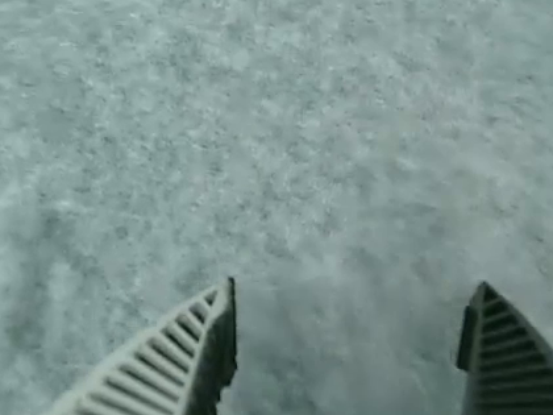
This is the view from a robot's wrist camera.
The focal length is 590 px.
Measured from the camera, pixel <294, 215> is 6.5in away.
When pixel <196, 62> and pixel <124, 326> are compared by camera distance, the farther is pixel <196, 62>.
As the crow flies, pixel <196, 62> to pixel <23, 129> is 2.0in.
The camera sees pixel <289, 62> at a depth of 7.1in.
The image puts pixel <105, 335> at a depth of 5.9in.
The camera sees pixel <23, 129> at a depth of 6.3in.
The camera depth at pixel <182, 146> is 6.5in.
